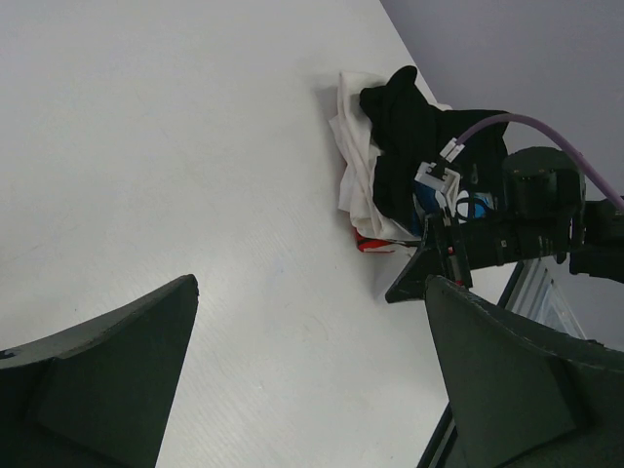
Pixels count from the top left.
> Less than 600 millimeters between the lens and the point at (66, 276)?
Yes
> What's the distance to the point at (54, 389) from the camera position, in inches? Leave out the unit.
2.7
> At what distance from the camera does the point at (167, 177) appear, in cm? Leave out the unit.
36.7
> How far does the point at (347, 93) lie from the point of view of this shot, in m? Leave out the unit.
0.510
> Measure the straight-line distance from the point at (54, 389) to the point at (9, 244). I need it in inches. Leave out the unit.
11.1
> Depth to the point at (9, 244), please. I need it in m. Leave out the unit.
0.282
